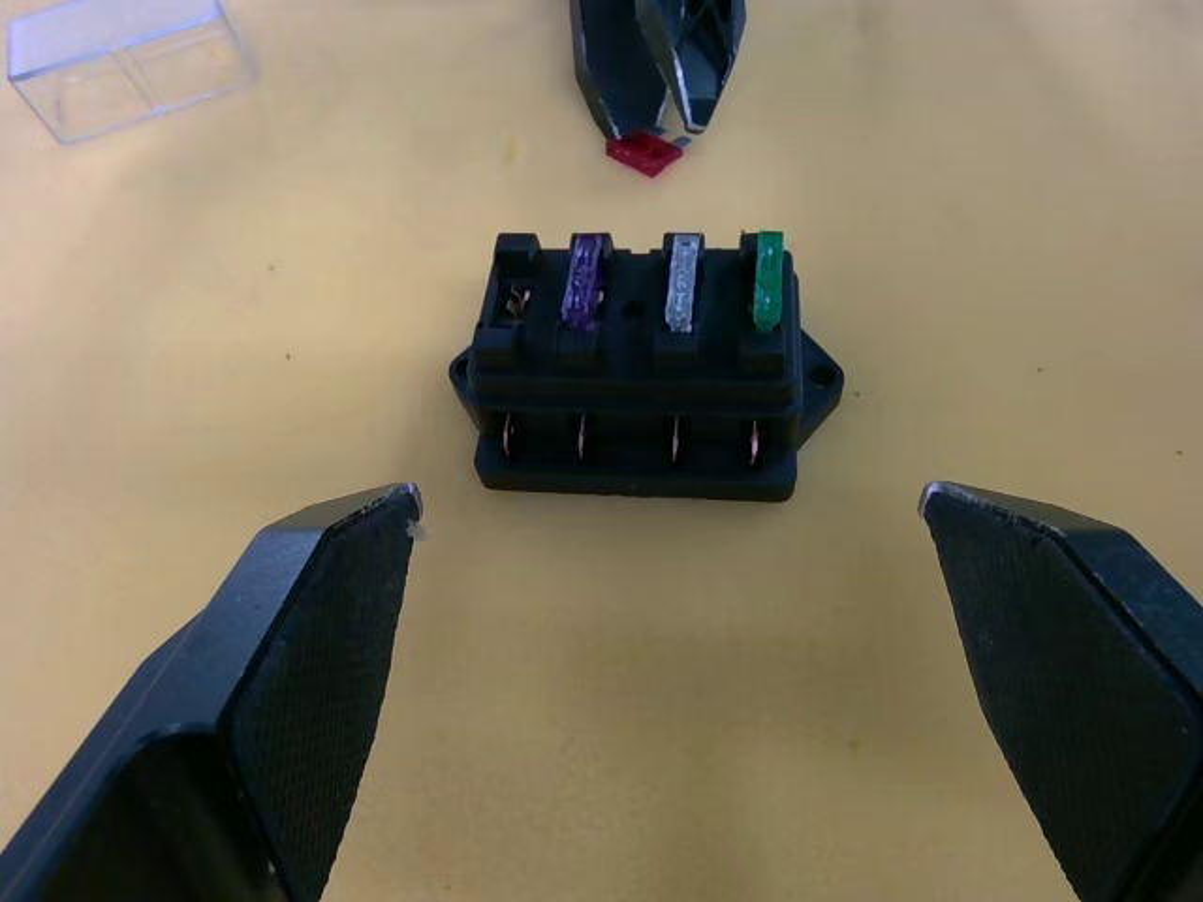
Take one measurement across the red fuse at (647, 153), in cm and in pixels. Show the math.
Real size ≈ 1.9 cm
Opposite edges: (608, 147), (677, 159)
Size in the image = √((677 - 608)² + (159 - 147)²) = 70 px
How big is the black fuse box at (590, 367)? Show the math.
Real size ≈ 8.1 cm
Opposite edges: (452, 367), (839, 367)
Size in the image = 839 - 452 = 387 px
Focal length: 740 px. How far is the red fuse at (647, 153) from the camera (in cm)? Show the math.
Depth = focal length × real size / size in the image = 740 × 1.9 / 70 = 20.1 cm
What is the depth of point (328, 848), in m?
0.071
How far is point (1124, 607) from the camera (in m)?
0.065
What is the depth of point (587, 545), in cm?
14.7
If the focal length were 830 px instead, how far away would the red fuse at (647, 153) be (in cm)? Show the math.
Depth = focal length × real size / size in the image = 830 × 1.9 / 70 = 22.5 cm
